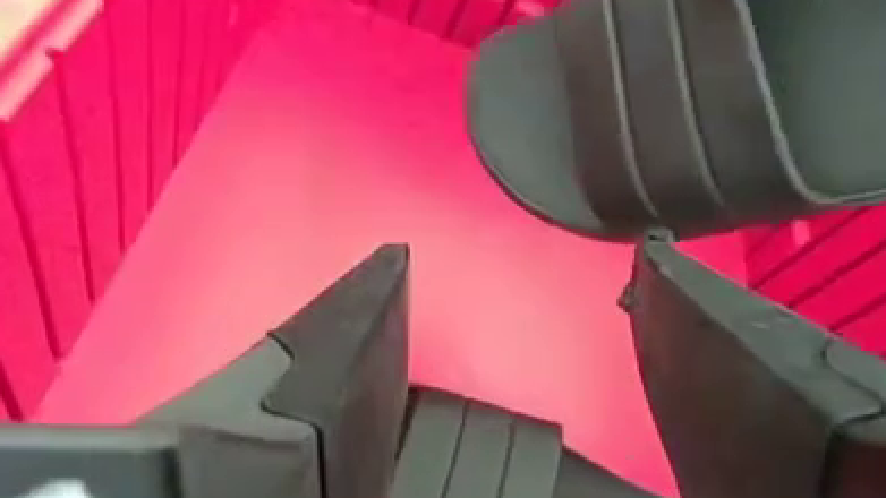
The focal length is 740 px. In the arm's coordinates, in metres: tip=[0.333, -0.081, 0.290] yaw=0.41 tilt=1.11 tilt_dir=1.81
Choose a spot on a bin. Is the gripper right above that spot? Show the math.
Bin: pixel (159, 143)
Going straight down, the gripper lands: below the image
Error right in the image: about -0.090 m
Error up in the image: about 0.194 m
Image right, in the arm's axes = (cos(yaw), sin(yaw)) = (cos(0.41), sin(0.41)) = (0.917, 0.399)
Image up, in the arm's axes = (-sin(yaw), cos(yaw)) = (-0.399, 0.917)
Move = error right * image right + error up * image up = -0.090 * (0.917, 0.399) + 0.194 * (-0.399, 0.917) = (-0.160, 0.142) m
Goal = tip + move = (0.333, -0.081) + (-0.160, 0.142) = (0.173, 0.061) m
Length of the move = sqrt((-0.160)^2 + 0.142^2) = 0.214 m
Lined up (within 0.02 m)? 0.214 >= 0.02, so no
